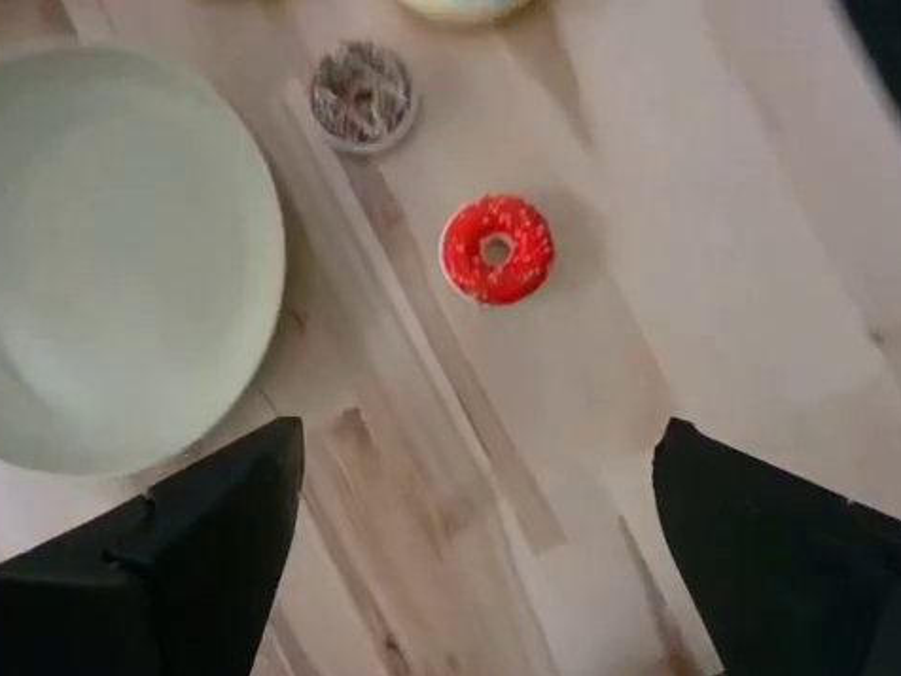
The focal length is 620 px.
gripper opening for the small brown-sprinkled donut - 4.9 cm
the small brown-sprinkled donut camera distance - 29.1 cm
